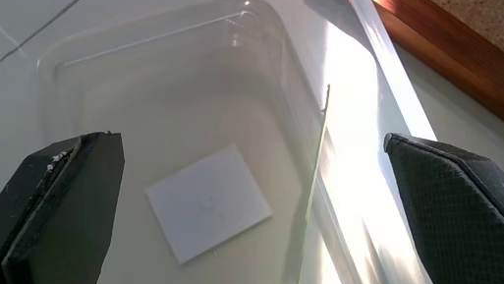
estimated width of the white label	43 millimeters
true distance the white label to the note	43 millimeters
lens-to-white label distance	158 millimeters
